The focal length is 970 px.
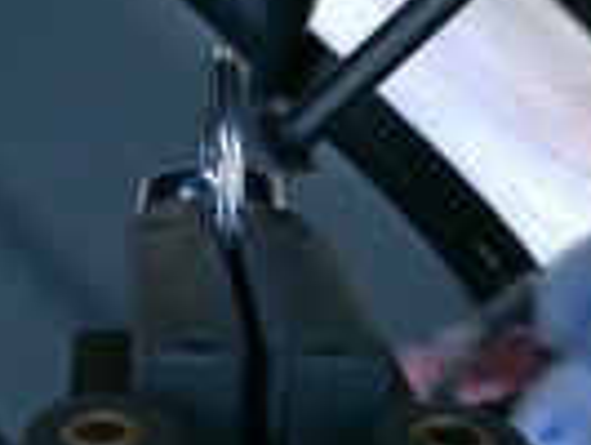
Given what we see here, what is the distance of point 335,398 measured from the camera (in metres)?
0.078

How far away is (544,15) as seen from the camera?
31.3cm

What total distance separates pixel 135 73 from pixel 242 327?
0.725 feet

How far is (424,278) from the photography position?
29.5 cm

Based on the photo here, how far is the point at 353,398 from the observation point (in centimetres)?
7.8

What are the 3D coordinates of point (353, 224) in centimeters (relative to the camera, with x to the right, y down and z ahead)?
(1.6, 0.1, 29.4)

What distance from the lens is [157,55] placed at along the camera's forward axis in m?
0.293

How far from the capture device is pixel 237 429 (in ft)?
0.259

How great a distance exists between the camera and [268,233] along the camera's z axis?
99 millimetres

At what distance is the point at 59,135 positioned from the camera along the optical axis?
28.7cm

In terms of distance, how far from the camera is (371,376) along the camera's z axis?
78 mm

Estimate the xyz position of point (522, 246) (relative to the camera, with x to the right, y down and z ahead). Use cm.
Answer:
(6.4, 0.7, 29.3)

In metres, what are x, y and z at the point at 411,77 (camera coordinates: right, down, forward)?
(0.034, -0.044, 0.306)
